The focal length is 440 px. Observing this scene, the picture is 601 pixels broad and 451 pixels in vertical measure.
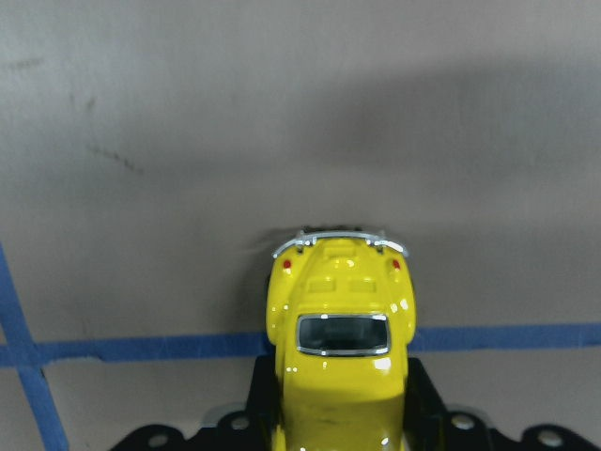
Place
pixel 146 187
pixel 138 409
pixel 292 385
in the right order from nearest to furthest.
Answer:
pixel 292 385 < pixel 146 187 < pixel 138 409

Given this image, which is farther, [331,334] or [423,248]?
[423,248]

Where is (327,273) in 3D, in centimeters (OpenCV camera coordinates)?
(0.7, 1.4, 13.0)

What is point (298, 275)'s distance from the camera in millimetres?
133

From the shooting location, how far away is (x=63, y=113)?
13.5 centimetres

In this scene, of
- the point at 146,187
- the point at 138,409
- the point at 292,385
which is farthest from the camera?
the point at 138,409

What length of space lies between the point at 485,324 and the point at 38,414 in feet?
0.58

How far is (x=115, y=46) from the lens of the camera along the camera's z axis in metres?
0.13

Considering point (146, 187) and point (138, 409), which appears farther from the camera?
point (138, 409)

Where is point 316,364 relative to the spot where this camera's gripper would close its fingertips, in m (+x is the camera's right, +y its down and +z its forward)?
(-0.009, -0.020, -0.040)

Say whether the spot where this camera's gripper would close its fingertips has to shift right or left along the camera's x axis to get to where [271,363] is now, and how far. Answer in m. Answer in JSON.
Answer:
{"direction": "left", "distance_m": 0.022}

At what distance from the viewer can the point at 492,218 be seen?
5.53 inches

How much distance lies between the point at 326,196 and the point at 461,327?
0.07 metres

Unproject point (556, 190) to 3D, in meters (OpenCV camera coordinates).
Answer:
(0.080, -0.012, 0.137)

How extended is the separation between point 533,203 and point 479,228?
0.02 meters

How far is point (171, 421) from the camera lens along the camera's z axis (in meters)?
0.17

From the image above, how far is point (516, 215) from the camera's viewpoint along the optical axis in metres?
0.14

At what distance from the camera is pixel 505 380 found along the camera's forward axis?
0.16 meters

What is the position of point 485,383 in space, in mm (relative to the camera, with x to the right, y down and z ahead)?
(68, 58, 161)

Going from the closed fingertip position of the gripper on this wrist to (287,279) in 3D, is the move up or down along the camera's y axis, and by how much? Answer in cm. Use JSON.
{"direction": "up", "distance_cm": 4.2}

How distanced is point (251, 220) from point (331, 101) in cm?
4.6

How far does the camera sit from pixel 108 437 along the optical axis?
17.7 cm

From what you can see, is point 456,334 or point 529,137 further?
point 456,334

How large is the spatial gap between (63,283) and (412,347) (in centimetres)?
12.7

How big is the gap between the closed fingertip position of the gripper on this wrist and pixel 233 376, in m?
0.04

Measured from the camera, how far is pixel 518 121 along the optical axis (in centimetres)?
13.0

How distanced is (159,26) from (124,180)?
4.8cm
